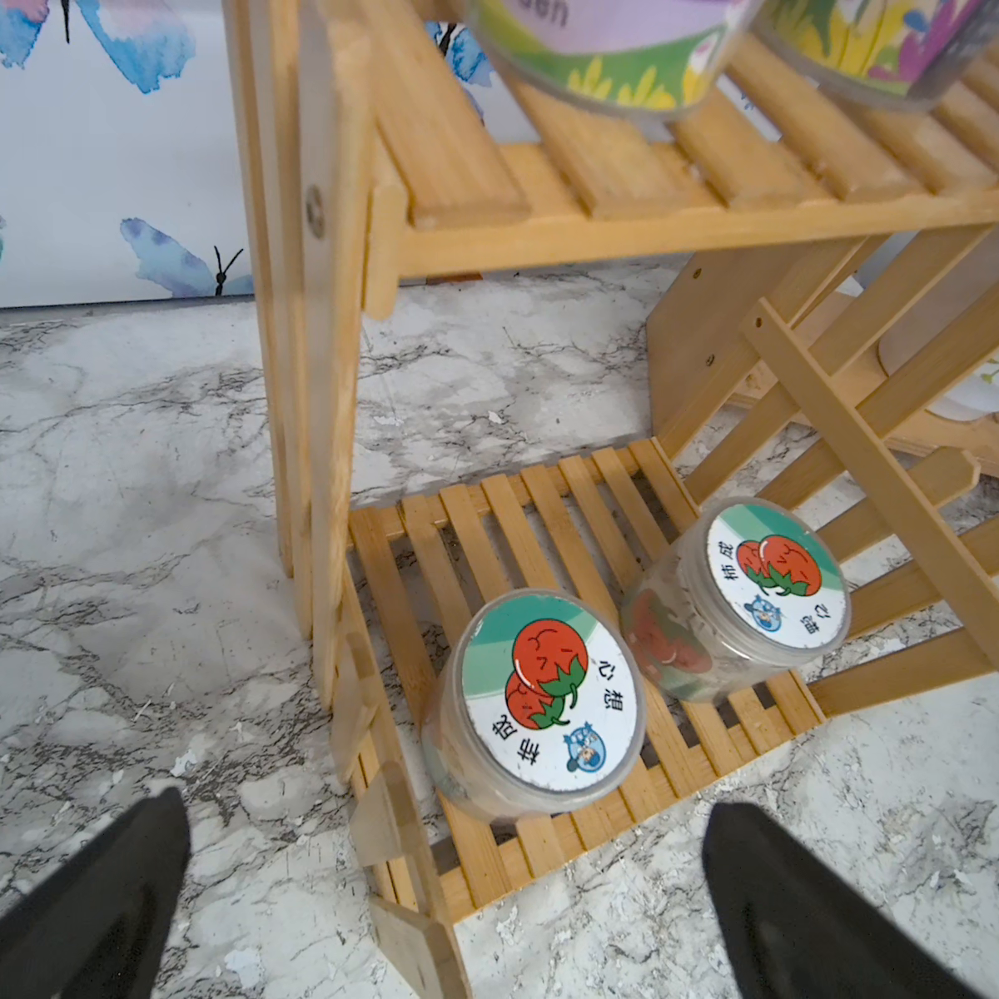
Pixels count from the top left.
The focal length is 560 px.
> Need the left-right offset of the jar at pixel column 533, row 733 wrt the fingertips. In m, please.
right by 0.035
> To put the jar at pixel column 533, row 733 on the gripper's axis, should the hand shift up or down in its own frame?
down
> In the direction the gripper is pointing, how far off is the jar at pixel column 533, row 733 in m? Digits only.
0.095
